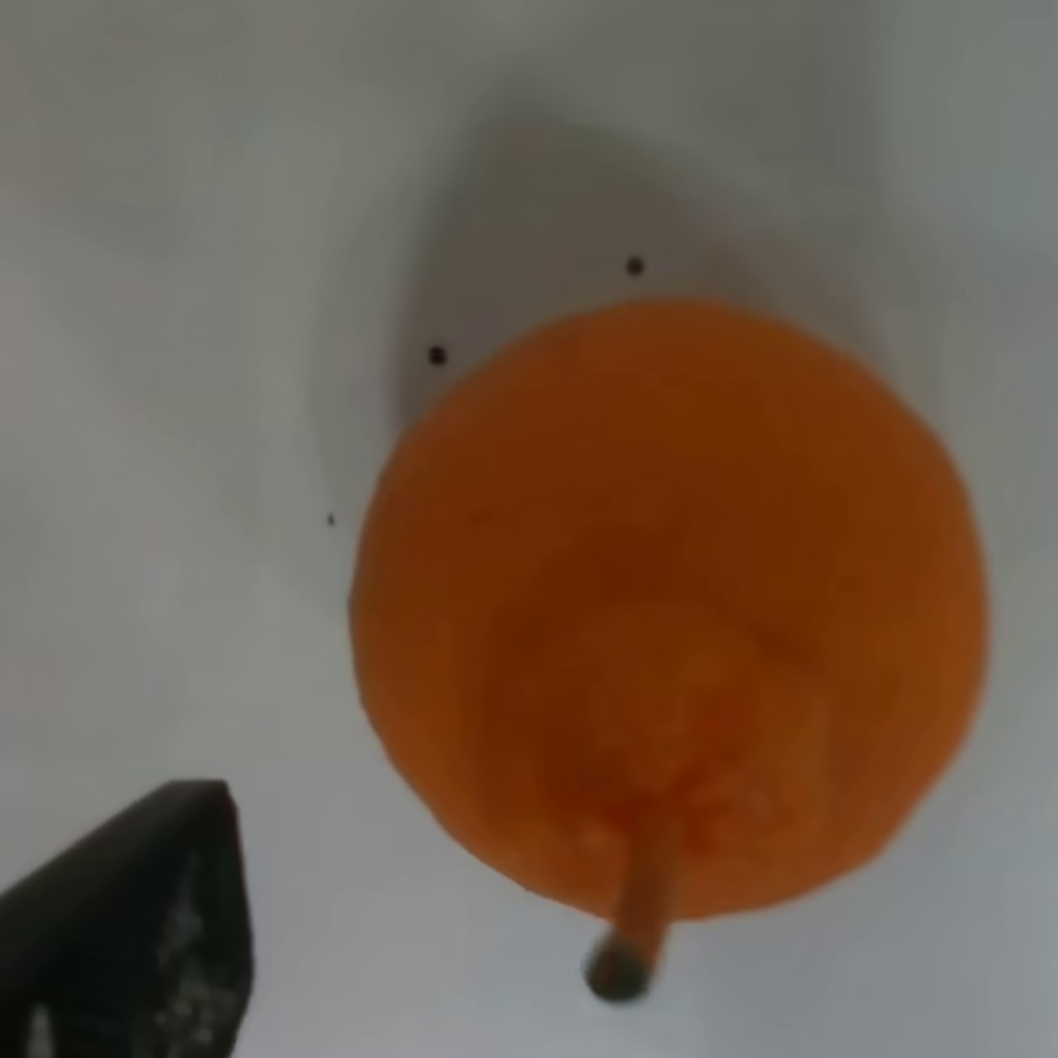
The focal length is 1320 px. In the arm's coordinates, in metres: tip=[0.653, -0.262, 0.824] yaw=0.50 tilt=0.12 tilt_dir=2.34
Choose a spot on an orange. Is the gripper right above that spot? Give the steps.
Orange: pixel (671, 607)
Going straight down, the gripper lands at: (748, 788)
Gap right in the picture ≈ -0.008 m
Gap up in the picture ≈ 0.016 m
Picture right, in the arm's axes = (cos(yaw), sin(yaw)) = (cos(0.50), sin(0.50)) = (0.878, 0.479)
Picture up, in the arm's axes = (-sin(yaw), cos(yaw)) = (-0.479, 0.878)
Move = gap right · picture right + gap up · picture up = -0.008 · (0.878, 0.479) + 0.016 · (-0.479, 0.878) = (-0.015, 0.010) m
New position = tip + move = (0.653, -0.262) + (-0.015, 0.010) = (0.638, -0.252) m
Length of the move = √((-0.015)² + 0.010²) = 0.018 m
Lined up (within 0.02 m)? 0.018 < 0.02, so yes
